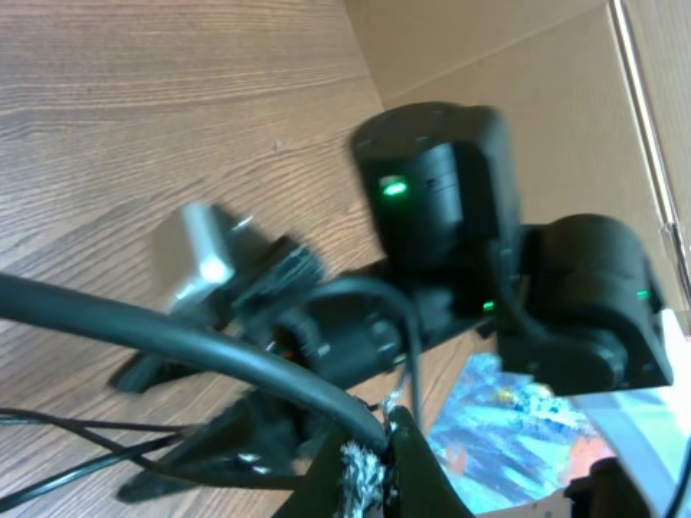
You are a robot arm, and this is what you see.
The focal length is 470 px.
Operator: depth from camera for the point at 673,202
(in millimetres) Roughly is fine. Leave out the unit.
Robot: 743
Operator: Report the depth value at the point at 680,108. (in millimetres) Roughly is fine. Leave out the unit.
Robot: 694
Operator: Tell me how far into the scene the point at 131,189 sits, measured from the camera. (in millimetres) Roughly is fine. Leave out the unit.
Robot: 496
Operator: From the camera, how far is the point at 305,74, in millimetres? Roughly is fine. Leave out the unit.
Robot: 765
Operator: Say the depth of the point at 269,72. (in millimetres) Roughly is fine. Leave out the unit.
Robot: 700
Operator: Which is the more distant of the point at 588,120 and the point at 308,317?
Robot: point at 588,120
